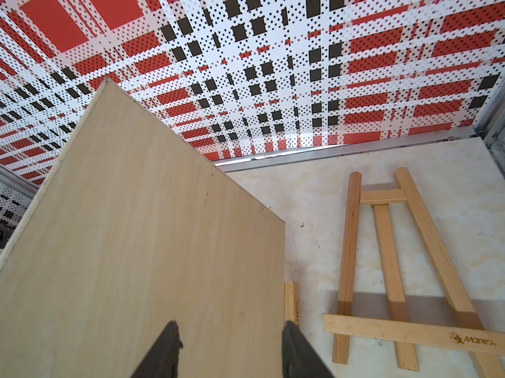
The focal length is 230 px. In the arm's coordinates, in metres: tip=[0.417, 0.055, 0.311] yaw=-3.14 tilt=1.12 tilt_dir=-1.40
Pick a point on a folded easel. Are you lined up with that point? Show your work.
Folded easel: pixel (414, 332)
Spot straight below the gripper: (295, 372)
Offset right in the picture ≈ 0.144 m
Offset up in the picture ≈ 0.035 m
Picture right, in the arm's axes = (cos(yaw), sin(yaw)) = (cos(-3.14), sin(-3.14)) = (-1.000, -0.002)
Picture up, in the arm's axes = (-sin(yaw), cos(yaw)) = (0.002, -1.000)
Move = offset right × picture right + offset up × picture up = 0.144 × (-1.000, -0.002) + 0.035 × (0.002, -1.000) = (-0.144, -0.035) m
New position = tip + move = (0.417, 0.055) + (-0.144, -0.035) = (0.273, 0.020) m
Length of the move = √((-0.144)² + (-0.035)²) = 0.148 m
Lined up (within 0.02 m)? 0.148 ≥ 0.02, so no
